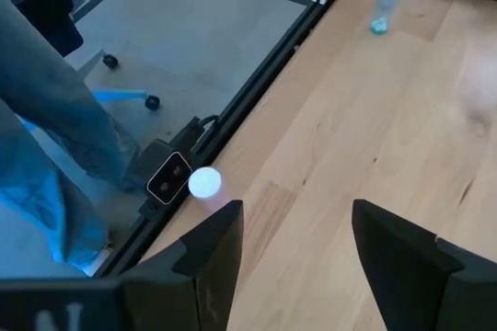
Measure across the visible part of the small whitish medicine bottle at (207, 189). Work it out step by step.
Real span: about 2.5 cm
Edges: (198, 199), (221, 177)
Span in the image = sqrt((221 - 198)^2 + (199 - 177)^2) = 32 px
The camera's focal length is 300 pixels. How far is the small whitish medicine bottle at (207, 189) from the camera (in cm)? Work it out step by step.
Distance from the camera = focal length * real span / span in the image = 300 * 2.5 / 32 = 23.4 cm
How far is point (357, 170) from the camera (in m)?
0.302
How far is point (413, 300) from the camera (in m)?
0.073
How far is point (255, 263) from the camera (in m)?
0.269
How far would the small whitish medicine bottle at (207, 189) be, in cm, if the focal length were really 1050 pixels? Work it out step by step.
Distance from the camera = focal length * real span / span in the image = 1050 * 2.5 / 32 = 82.0 cm
